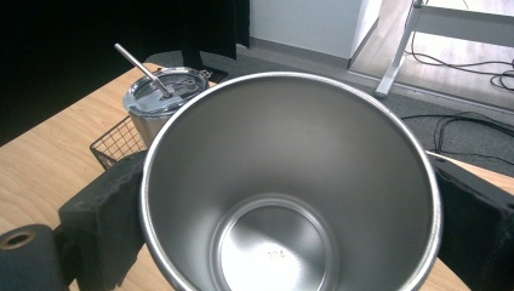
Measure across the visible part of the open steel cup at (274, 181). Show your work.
Real size ≈ 7.9 cm
Edges: (142, 181), (435, 181)
Size in pixels = 435 - 142 = 293 px
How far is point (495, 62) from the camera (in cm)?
176.1
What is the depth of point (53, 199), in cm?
38.1
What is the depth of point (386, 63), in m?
1.785
